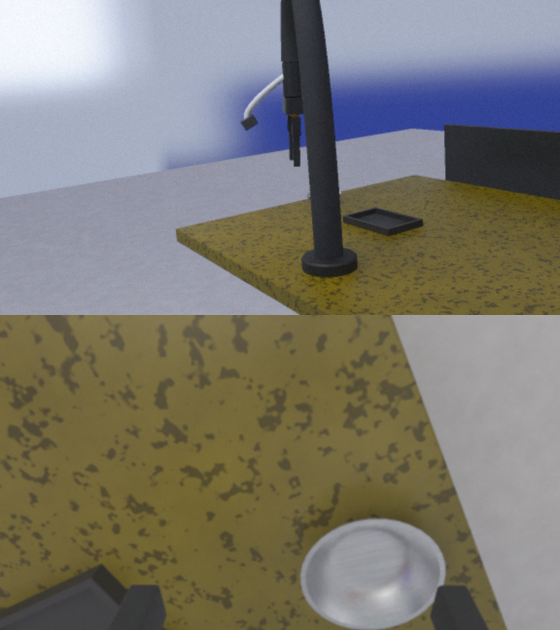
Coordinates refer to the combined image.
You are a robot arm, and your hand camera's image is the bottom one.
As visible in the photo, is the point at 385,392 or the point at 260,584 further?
the point at 260,584

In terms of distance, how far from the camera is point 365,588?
24.5cm

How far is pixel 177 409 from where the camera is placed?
8.04 inches

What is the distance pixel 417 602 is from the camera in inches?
9.02

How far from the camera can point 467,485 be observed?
0.902 m

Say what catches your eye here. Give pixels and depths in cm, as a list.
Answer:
- bowl [372, 573]: 24.0 cm

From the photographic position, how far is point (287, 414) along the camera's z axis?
201 millimetres

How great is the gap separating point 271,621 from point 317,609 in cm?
5.3

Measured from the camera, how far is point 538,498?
0.904 meters

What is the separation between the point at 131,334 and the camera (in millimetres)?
189

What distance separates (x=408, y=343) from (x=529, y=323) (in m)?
0.236

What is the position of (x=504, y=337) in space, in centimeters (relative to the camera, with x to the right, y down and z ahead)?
(45.5, -27.2, 75.2)

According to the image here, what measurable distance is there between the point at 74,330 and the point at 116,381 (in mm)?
29

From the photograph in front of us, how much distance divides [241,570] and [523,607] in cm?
113.8

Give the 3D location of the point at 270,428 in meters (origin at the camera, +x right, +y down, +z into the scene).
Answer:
(-0.005, -0.023, 0.205)

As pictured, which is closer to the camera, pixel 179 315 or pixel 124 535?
pixel 179 315

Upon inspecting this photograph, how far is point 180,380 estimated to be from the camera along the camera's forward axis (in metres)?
0.197
